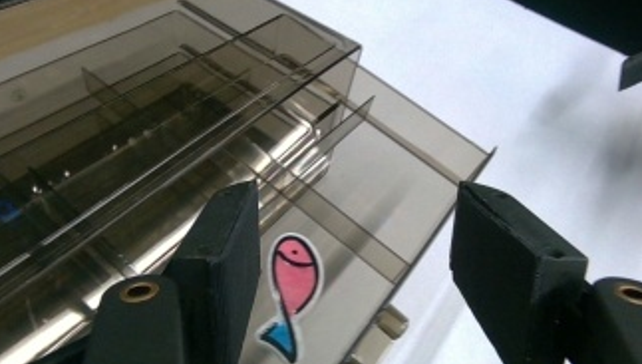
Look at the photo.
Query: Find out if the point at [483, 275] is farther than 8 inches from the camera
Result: Nope
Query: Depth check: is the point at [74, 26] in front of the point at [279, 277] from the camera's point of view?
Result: Nope
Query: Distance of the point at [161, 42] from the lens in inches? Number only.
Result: 10.7
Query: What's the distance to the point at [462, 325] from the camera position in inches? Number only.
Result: 9.9
